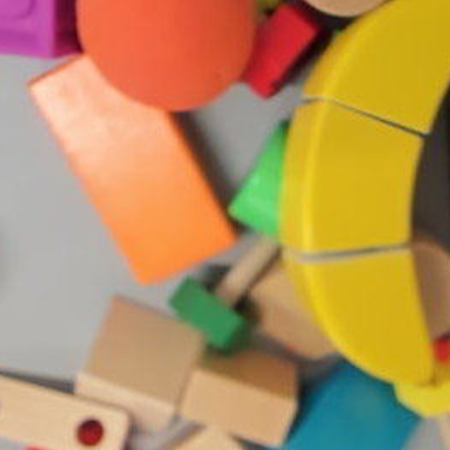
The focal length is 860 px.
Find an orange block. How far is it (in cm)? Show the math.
Pixel: (134, 163)
Edges: (76, 59), (190, 263)
Size in the image = √((190 − 76)² + (263 − 59)²) = 234 px
Real size ≈ 9.0 cm
Depth = focal length × real size / size in the image = 860 × 9.0 / 234 = 33.1 cm
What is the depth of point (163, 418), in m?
0.38
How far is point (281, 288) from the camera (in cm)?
35.6
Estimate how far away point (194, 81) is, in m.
0.29
